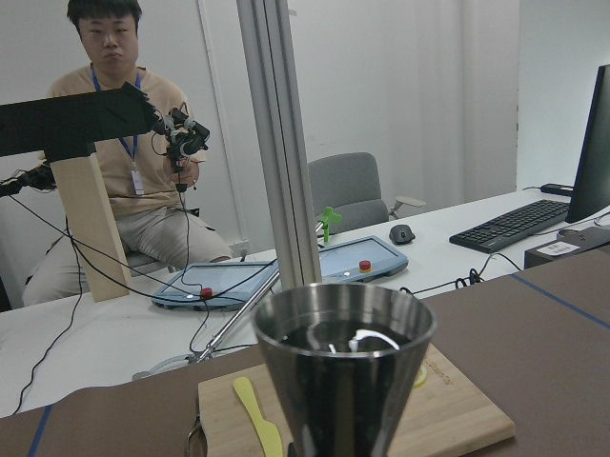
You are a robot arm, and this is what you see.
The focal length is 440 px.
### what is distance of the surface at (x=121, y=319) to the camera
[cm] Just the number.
111

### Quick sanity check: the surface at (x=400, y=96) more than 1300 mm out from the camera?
yes

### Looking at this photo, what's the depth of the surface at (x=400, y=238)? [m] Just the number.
1.32

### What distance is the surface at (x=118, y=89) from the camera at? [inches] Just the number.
43

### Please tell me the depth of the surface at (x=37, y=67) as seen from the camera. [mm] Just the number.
2144

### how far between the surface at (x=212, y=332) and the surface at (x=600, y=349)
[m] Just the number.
0.72

